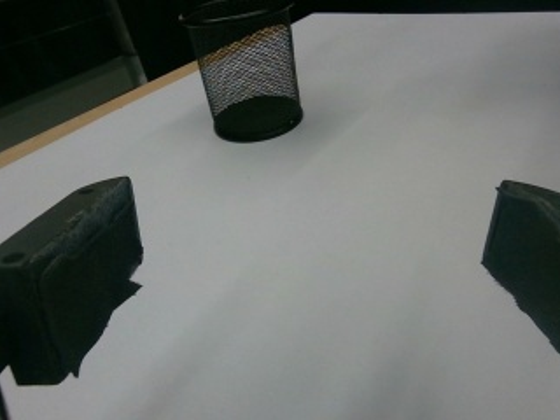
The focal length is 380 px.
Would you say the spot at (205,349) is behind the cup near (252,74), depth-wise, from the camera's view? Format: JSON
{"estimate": false}
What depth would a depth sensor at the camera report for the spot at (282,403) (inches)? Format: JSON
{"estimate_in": 5.9}
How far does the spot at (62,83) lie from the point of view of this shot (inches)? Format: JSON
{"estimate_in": 62.0}
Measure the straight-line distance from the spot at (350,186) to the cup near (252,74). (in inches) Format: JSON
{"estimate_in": 4.7}
